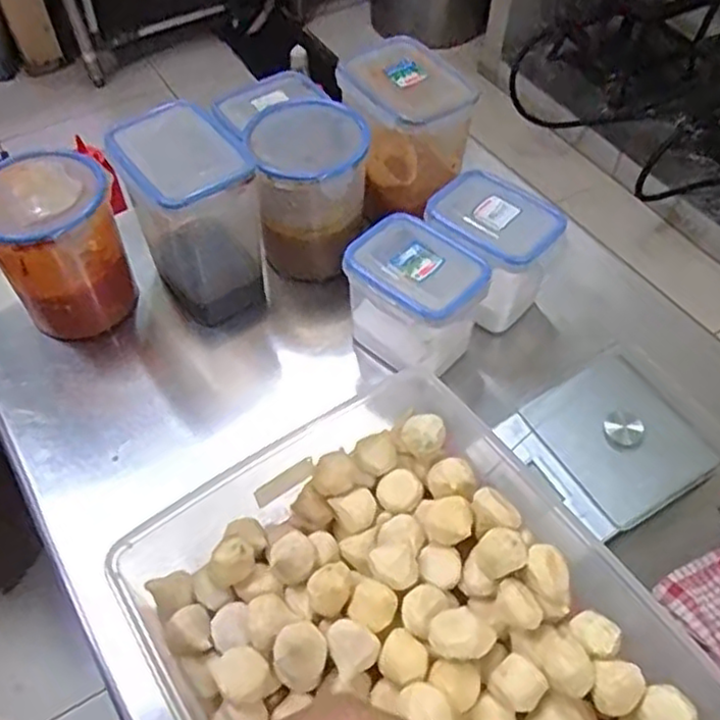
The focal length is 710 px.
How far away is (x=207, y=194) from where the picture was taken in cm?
66.4

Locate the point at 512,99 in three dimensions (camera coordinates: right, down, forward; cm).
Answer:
(45.7, -78.2, 212.3)

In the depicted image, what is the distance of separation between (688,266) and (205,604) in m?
1.75

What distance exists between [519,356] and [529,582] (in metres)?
0.34

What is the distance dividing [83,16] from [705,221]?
6.455 ft

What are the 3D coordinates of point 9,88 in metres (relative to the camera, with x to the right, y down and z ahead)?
(-1.216, -0.943, 2.455)

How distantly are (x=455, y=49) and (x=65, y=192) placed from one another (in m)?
1.92

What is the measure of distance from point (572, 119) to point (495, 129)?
225 mm

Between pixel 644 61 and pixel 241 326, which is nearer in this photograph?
pixel 241 326

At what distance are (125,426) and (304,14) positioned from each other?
7.238 ft

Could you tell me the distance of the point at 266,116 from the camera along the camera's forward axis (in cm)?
74.5

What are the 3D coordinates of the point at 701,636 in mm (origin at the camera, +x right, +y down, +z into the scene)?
(266, 216, 552)

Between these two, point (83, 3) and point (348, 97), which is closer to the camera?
point (348, 97)

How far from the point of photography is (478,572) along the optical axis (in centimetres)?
50.6

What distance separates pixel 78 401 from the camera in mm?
737

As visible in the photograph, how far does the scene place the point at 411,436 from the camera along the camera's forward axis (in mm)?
555

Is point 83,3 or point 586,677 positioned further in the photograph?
point 83,3

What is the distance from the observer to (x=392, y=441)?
0.57 meters

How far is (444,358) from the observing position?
0.70 metres

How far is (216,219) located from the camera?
691 millimetres

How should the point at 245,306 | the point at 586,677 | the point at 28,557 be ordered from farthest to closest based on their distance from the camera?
1. the point at 28,557
2. the point at 245,306
3. the point at 586,677

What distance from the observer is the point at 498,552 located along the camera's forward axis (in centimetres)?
49.3

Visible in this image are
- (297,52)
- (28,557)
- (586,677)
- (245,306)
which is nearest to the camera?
(586,677)
